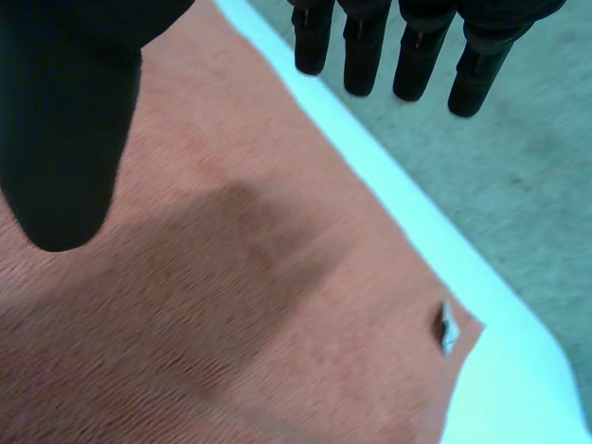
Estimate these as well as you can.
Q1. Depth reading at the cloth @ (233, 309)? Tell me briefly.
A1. The depth at the cloth @ (233, 309) is 188 millimetres.

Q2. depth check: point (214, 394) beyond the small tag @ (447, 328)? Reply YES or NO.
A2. NO

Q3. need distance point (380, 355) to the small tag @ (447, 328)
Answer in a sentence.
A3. Between point (380, 355) and the small tag @ (447, 328), the distance is 101 millimetres.

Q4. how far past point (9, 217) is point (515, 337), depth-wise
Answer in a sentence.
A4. Behind point (9, 217), at a greater camera distance, sits point (515, 337), by 283 millimetres.

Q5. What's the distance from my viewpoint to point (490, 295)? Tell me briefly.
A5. The camera sees point (490, 295) at a depth of 460 millimetres.

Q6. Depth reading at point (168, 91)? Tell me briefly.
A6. Point (168, 91) lies at roughly 270 millimetres from the camera.

